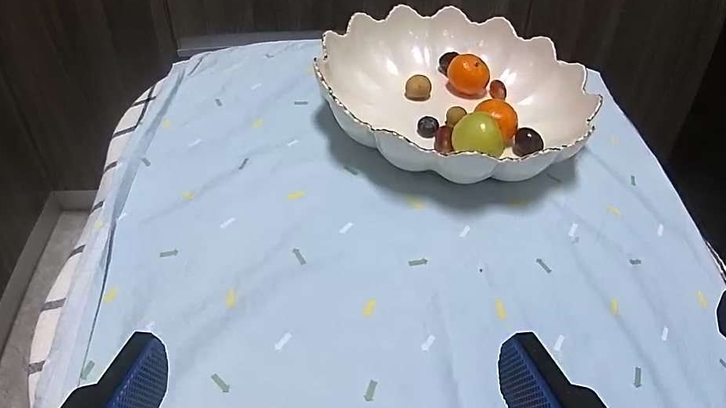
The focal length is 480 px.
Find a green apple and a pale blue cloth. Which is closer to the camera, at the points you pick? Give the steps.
Green apple: pixel (476, 135), depth: about 40.0 cm
Pale blue cloth: pixel (340, 302), depth: about 33.3 cm
Compare the depths: 33.3 < 40.0
Closer to the camera: pale blue cloth
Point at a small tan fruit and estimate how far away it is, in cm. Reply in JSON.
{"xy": [418, 87], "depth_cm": 48.9}
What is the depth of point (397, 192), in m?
0.413
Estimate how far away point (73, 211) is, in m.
1.031
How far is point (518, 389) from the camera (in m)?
0.099
